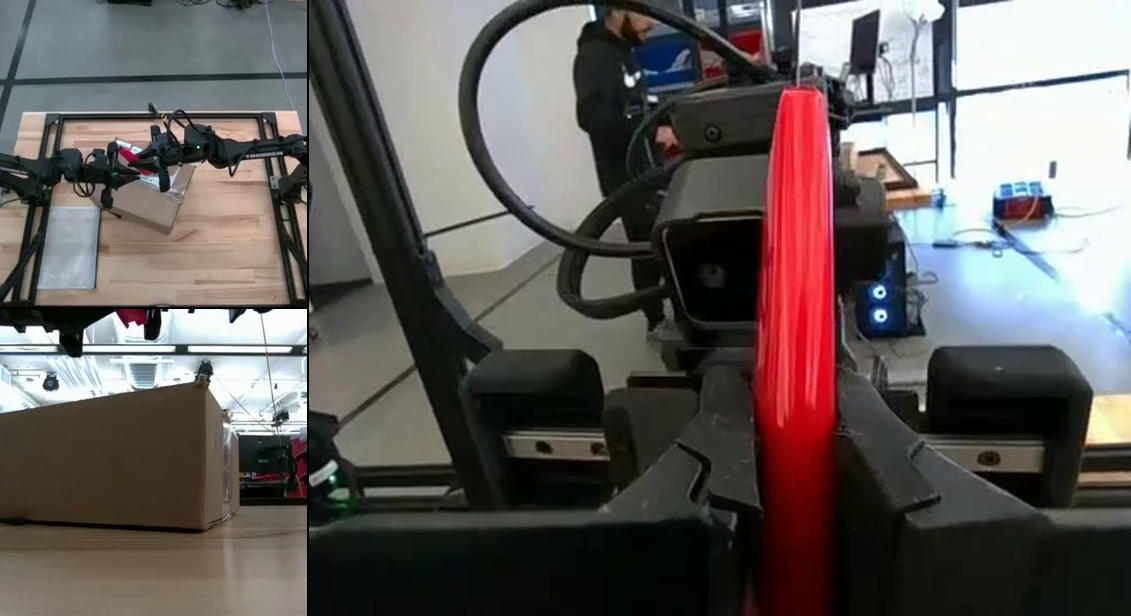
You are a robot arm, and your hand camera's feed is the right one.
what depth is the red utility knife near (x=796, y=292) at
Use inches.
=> 3.4 in
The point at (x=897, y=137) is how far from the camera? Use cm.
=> 378.6 cm
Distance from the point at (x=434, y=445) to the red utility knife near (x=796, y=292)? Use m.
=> 2.613 m
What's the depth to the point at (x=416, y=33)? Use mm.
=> 3811 mm
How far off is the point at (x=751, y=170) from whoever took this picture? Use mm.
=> 167 mm
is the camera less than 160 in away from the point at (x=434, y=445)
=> yes
